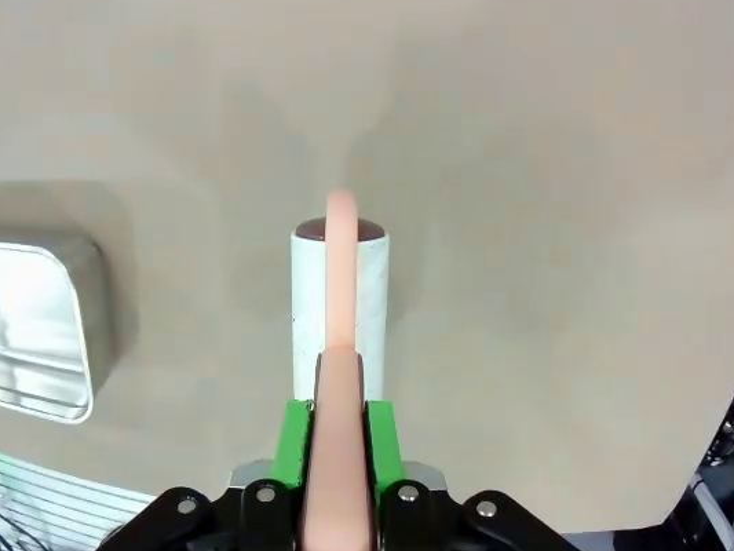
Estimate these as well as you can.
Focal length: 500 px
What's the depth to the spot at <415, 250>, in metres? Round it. Depth: 0.30 metres.
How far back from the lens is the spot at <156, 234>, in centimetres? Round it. Looks like 30 centimetres.
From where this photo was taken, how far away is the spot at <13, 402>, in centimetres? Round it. Approximately 28 centimetres.
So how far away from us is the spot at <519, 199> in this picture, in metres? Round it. I'd say 0.29 metres.
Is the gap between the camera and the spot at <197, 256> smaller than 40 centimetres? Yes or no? yes
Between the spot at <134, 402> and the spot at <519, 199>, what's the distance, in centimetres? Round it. The distance is about 31 centimetres.
